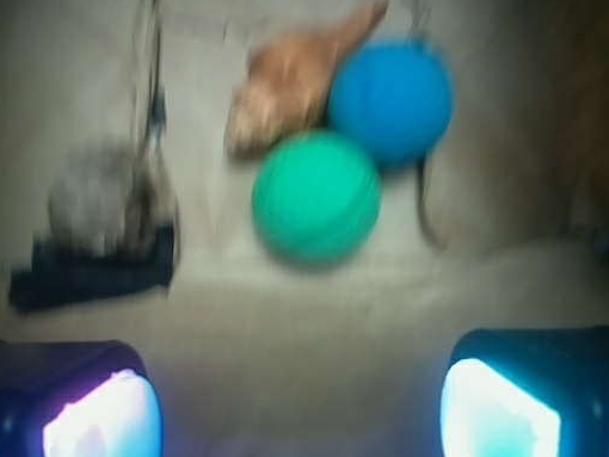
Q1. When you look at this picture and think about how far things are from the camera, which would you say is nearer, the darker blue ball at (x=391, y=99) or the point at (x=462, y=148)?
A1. the darker blue ball at (x=391, y=99)

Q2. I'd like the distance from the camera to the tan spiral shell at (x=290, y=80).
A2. 11.9 centimeters

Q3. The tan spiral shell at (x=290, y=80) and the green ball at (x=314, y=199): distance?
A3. 3.9 centimeters

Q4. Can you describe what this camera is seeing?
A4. A blurry view looks down on a pale, greyish surface with a green ball, a blue ball and an orange-tan object shaped like a shell close together. To the left is a rounded grey object by a dark base, with cords or thin rods running up from it. Two dark gripper fingers with brightly glowing tips show at the bottom corners.

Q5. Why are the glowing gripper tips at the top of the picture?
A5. They aren't at the top; the glowing tips are in the bottom corners.

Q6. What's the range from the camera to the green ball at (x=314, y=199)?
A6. 11.0 centimeters

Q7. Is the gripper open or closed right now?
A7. It's open.

